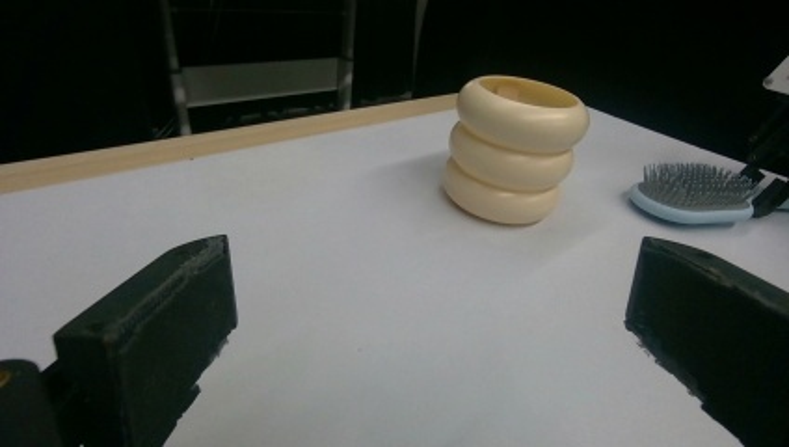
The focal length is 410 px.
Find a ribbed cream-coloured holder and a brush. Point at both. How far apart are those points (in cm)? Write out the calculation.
Ribbed cream-coloured holder: pixel (521, 125), depth ~ 28.4 cm
Brush: pixel (689, 192), depth ~ 39.1 cm
Difference in the image plane ~ 20.1 cm
Depth difference = 39.1 - 28.4 = 10.7 cm
Straight-line distance = sqrt(difference in the image plane**2 + depth difference**2) = sqrt(20.1**2 + 10.7**2) = 22.8 cm
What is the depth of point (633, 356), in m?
0.240
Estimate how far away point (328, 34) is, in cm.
175.7
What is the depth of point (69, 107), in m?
1.162
